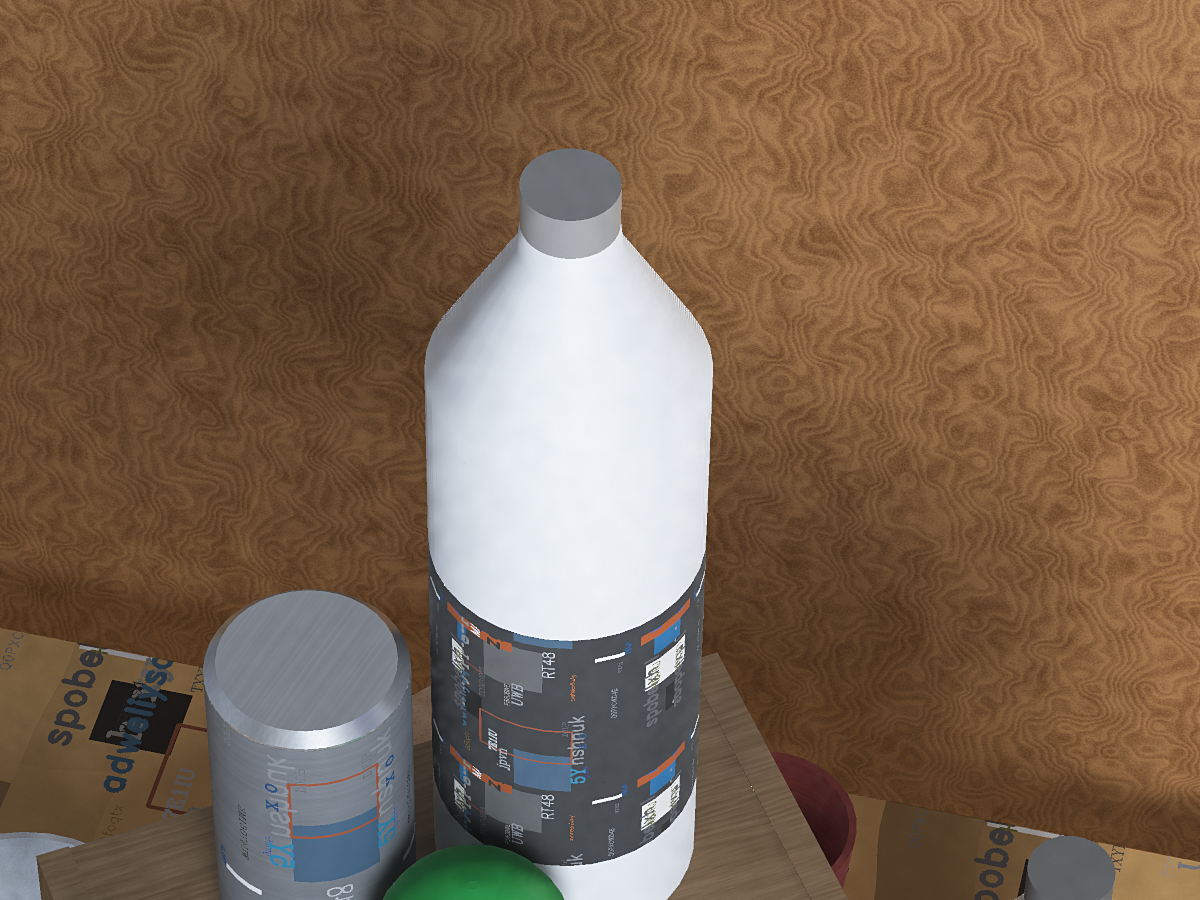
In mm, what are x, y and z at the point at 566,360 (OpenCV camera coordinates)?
(-10, -27, 1502)

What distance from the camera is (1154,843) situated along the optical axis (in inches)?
87.15

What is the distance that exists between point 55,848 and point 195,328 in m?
0.224

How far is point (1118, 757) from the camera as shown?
85.69 inches

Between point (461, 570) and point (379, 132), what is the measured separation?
465 millimetres

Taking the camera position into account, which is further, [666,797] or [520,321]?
[666,797]

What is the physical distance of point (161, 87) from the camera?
2.013 meters

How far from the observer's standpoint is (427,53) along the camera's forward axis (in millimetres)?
1964

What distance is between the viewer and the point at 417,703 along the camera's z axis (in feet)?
6.976

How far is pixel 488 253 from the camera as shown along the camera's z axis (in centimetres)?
203.9

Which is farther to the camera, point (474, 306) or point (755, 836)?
point (755, 836)

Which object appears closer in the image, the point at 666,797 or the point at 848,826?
the point at 666,797

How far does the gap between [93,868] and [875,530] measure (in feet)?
1.653

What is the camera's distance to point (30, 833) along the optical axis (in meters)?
2.077

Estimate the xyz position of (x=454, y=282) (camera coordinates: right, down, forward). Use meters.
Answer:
(-0.059, -0.068, 2.056)

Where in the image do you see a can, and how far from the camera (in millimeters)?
[310,749], 1589 millimeters

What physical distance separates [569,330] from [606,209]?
0.042 m

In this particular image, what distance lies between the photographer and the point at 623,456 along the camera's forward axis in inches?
59.65
